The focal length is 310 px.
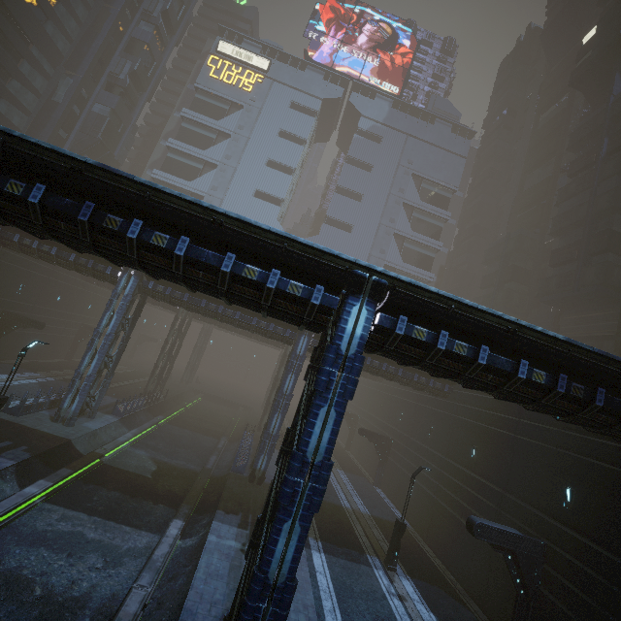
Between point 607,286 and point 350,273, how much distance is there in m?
32.7

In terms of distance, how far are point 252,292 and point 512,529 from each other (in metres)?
16.2

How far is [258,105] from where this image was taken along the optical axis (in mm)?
53812

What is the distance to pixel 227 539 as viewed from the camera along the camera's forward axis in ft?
48.7

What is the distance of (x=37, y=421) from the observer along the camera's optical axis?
66.5 ft

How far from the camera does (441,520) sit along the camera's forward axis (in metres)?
21.5

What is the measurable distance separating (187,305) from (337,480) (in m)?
20.8

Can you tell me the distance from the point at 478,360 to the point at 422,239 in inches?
1932

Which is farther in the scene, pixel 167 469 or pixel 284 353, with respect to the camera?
pixel 284 353

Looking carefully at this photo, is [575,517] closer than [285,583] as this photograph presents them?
No

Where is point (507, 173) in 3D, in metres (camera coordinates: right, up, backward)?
(36.49, 25.37, -57.38)

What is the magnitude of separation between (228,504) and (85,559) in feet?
23.7

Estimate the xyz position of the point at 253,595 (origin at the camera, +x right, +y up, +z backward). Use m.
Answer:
(-1.40, -7.02, -7.65)

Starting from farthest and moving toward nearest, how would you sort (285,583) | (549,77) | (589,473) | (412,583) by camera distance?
(549,77) > (412,583) > (589,473) > (285,583)

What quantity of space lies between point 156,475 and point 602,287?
40573 millimetres

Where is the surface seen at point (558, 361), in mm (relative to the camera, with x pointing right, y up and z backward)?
(7554, -1552, -9461)

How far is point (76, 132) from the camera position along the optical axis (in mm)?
43906

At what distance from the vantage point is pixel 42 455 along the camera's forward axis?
16.9m

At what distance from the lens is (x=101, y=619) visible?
10.3m

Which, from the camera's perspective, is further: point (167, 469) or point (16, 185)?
point (167, 469)

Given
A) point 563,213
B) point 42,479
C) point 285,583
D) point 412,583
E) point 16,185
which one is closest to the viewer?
point 285,583

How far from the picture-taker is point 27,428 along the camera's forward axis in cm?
1895

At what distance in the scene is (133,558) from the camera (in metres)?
13.3
